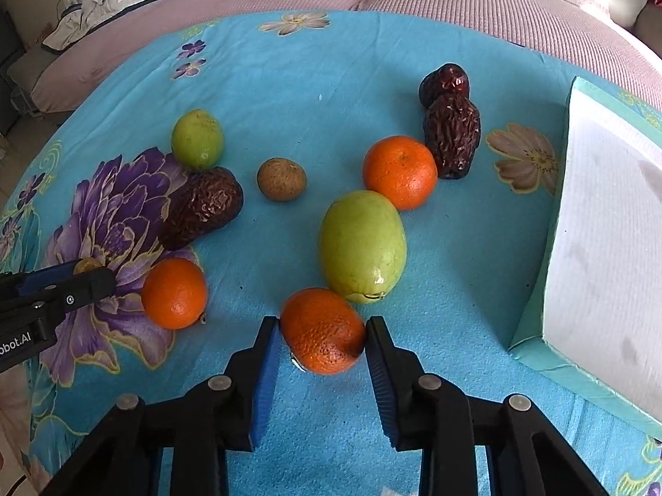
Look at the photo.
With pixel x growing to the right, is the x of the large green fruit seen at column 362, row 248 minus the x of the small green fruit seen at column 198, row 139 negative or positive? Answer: Positive
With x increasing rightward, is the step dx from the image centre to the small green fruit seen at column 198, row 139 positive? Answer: No
